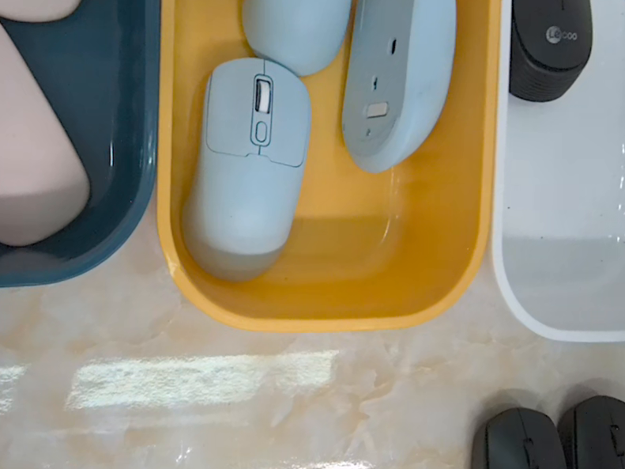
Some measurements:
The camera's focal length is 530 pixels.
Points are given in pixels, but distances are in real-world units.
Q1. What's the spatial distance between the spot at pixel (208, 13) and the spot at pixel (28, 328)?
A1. 0.184 m.

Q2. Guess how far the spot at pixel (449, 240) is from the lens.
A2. 0.291 m.

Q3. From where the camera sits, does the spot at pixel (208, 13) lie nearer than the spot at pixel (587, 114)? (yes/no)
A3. Yes.

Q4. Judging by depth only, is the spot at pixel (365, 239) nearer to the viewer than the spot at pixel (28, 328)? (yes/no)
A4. No.

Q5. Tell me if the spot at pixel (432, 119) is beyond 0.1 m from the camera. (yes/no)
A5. Yes.

